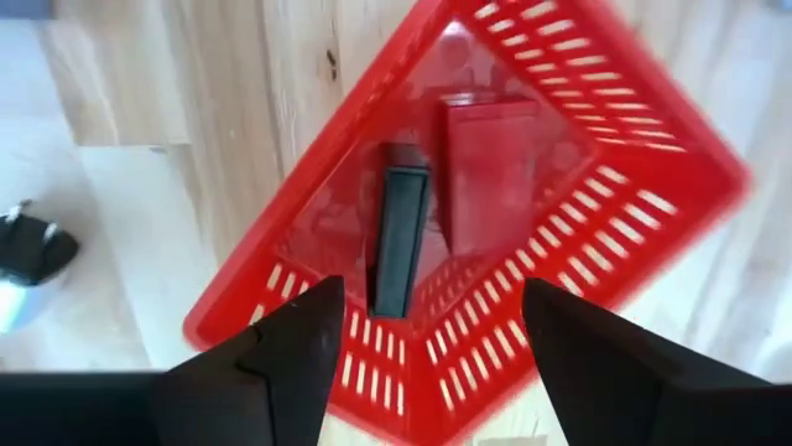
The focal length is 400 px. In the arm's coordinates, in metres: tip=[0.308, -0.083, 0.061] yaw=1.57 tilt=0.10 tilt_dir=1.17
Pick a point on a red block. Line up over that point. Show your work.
Red block: at (488, 174)
Going straight down, the gripper lands at: (416, 238)
Gap right in the picture ≈ 0.030 m
Gap up in the picture ≈ 0.017 m
Picture right, in the arm's axes = (cos(yaw), sin(yaw)) = (cos(1.57), sin(1.57)) = (0.001, 1.000)
Picture up, in the arm's axes = (-sin(yaw), cos(yaw)) = (-1.000, 0.001)
Move = gap right × picture right + gap up × picture up = 0.030 × (0.001, 1.000) + 0.017 × (-1.000, 0.001) = (-0.017, 0.030) m
Goal = tip + move = (0.308, -0.083) + (-0.017, 0.030) = (0.291, -0.053) m
Distance to move = √((-0.017)² + 0.030²) = 0.034 m
Lined up before the move (within 0.02 m)? 0.034 ≥ 0.02, so no
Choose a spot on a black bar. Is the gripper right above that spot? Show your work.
Black bar: at (399, 242)
Going straight down, the gripper lands at: (416, 238)
Gap right in the picture ≈ -0.006 m
Gap up in the picture ≈ -0.001 m
Picture right, in the arm's axes = (cos(yaw), sin(yaw)) = (cos(1.57), sin(1.57)) = (0.001, 1.000)
Picture up, in the arm's axes = (-sin(yaw), cos(yaw)) = (-1.000, 0.001)
Move = gap right × picture right + gap up × picture up = -0.006 × (0.001, 1.000) + (-0.001) × (-1.000, 0.001) = (0.001, -0.006) m
Goal = tip + move = (0.308, -0.083) + (0.001, -0.006) = (0.309, -0.089) m
Distance to move = √(0.001² + (-0.006)²) = 0.006 m
Lined up (within 0.02 m)? 0.006 < 0.02, so yes
